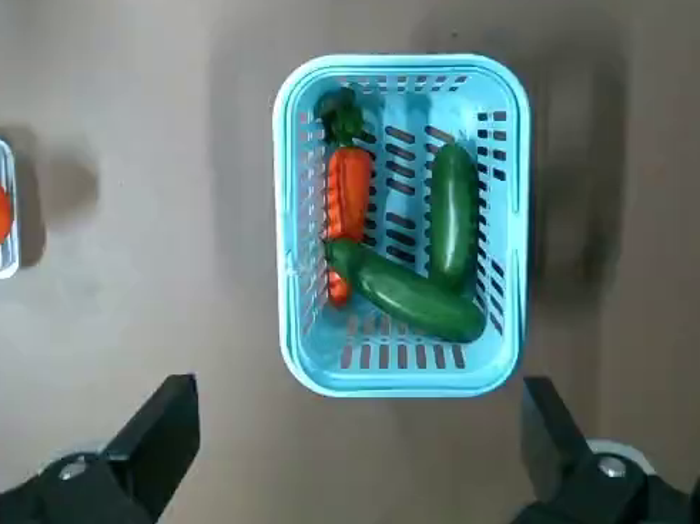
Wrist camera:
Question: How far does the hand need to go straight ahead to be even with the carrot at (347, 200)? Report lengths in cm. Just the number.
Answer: 39.3

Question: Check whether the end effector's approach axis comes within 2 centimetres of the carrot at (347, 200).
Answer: no

